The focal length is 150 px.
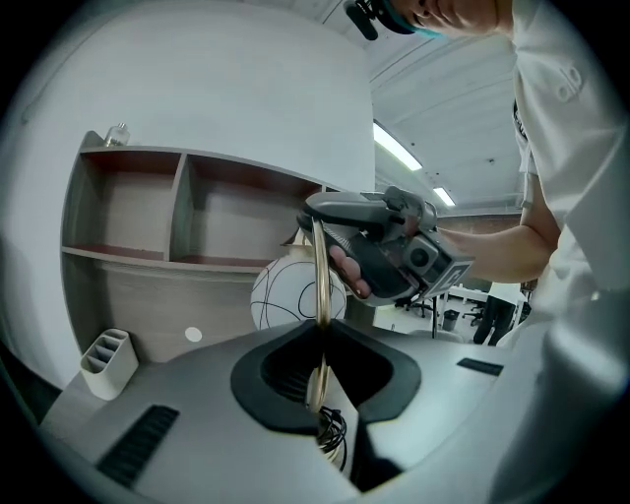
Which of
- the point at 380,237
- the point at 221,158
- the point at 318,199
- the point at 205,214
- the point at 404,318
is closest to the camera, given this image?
the point at 318,199

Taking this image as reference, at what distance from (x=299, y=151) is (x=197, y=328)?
25.65 inches

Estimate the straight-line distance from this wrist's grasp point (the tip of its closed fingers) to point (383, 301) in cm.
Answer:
6.8

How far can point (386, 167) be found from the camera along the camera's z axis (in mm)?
2615

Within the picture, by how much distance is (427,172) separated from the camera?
242.7cm

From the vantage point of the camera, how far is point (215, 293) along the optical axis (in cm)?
35.1

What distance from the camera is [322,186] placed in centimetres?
35.8

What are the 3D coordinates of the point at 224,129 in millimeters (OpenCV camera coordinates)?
(-280, -373, 339)

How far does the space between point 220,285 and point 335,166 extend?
0.578 meters

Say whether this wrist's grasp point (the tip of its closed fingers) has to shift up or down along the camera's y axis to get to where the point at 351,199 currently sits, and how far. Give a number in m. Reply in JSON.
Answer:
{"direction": "up", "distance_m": 0.102}

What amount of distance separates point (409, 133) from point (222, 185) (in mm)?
2556

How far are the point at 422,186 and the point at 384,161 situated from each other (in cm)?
140.6

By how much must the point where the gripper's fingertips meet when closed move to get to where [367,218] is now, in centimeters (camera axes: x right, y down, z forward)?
(4.2, -8.5, 2.9)

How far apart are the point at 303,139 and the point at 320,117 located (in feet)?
0.530

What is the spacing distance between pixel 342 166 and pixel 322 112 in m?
0.265

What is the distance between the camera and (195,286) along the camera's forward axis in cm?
32.5

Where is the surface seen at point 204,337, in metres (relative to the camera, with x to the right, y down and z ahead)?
(-0.322, 0.251, 0.333)

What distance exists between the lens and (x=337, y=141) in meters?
0.543

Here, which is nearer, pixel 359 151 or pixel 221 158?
pixel 221 158

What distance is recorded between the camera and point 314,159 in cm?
49.7

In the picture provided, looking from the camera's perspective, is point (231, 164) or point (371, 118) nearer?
point (231, 164)

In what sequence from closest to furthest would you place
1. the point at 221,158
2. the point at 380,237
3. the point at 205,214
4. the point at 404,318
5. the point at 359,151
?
the point at 380,237, the point at 221,158, the point at 205,214, the point at 359,151, the point at 404,318

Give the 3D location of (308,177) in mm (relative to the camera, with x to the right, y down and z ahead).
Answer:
(-18, -177, 339)

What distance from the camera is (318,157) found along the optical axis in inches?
19.88

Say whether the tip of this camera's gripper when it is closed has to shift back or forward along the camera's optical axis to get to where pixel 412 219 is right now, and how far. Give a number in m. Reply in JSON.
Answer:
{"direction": "forward", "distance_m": 0.026}

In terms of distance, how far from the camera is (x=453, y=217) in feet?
10.289

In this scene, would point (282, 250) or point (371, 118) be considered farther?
point (371, 118)
